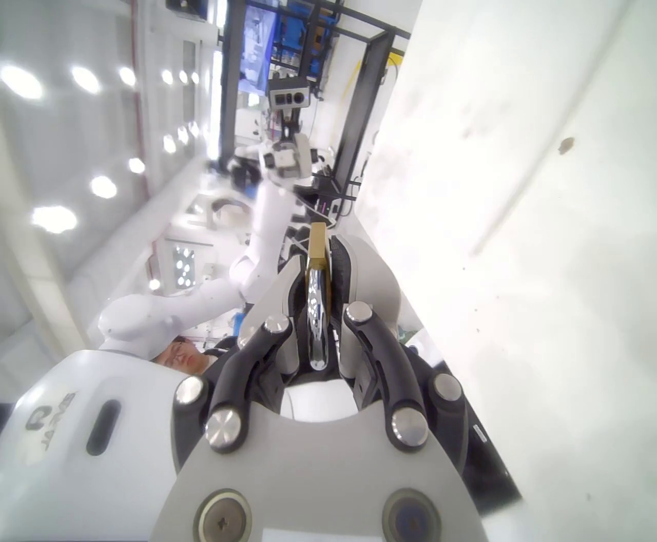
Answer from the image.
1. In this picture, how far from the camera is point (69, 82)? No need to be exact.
approx. 2873 millimetres
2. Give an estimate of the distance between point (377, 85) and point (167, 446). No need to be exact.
approx. 1480 millimetres
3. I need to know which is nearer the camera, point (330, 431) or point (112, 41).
point (330, 431)
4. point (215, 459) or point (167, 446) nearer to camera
point (215, 459)
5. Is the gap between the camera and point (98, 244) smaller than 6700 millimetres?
yes
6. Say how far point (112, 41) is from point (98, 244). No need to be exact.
approx. 3097 millimetres
